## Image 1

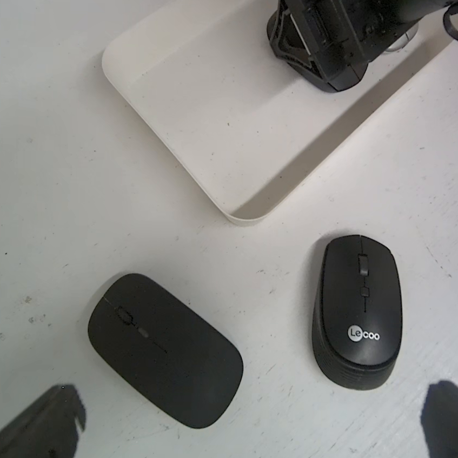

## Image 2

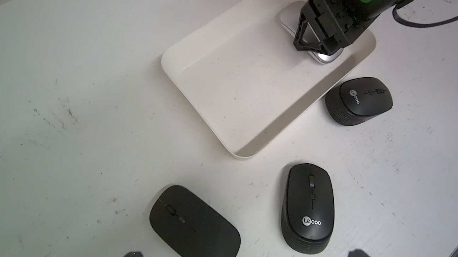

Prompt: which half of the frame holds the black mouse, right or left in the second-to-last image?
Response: right

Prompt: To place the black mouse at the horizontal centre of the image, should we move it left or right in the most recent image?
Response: left

